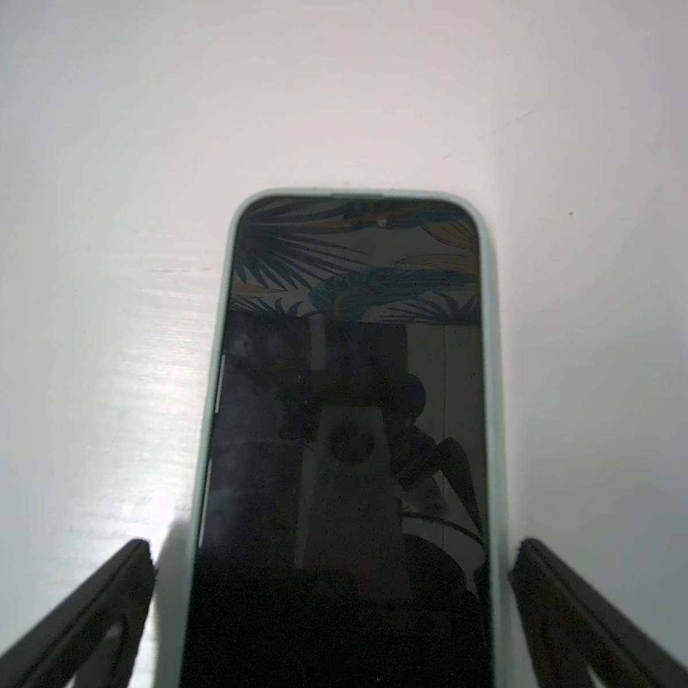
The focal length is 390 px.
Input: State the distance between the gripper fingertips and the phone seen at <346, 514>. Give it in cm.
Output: 1.1 centimeters
